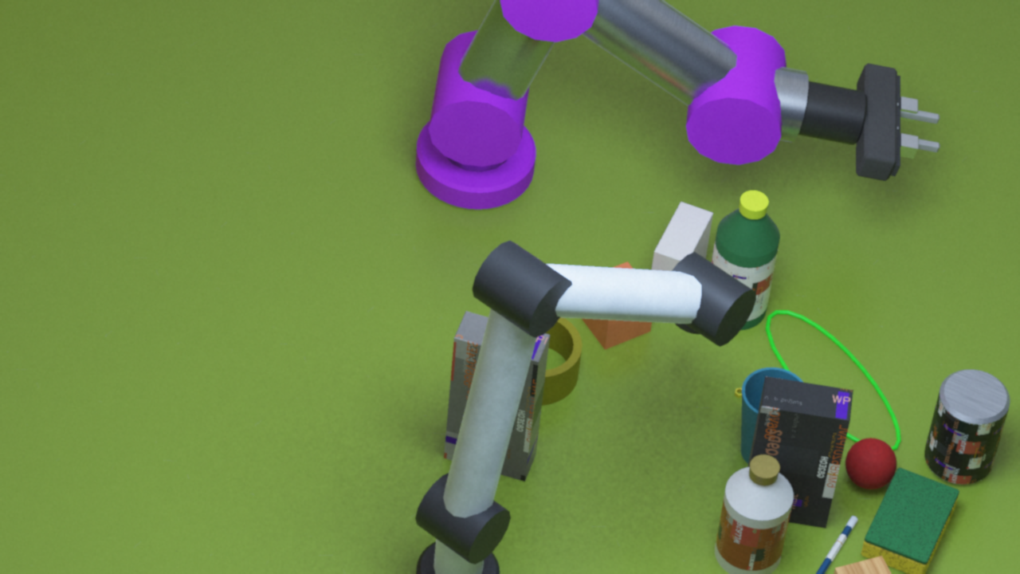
The ball near (871,463) sits 11.7 feet from the camera.
A string stretched from the can near (967,426) to the spot at (476,555) would measure 1.8 feet.
From the lens, the bottle near (754,518) is about 11.2 feet away.
The can near (967,426) lies at roughly 11.6 feet from the camera.
The spot at (217,139) lies at a distance from the spot at (766,461) of about 2.7 feet.
The box near (804,442) appears at a camera distance of 11.3 feet.
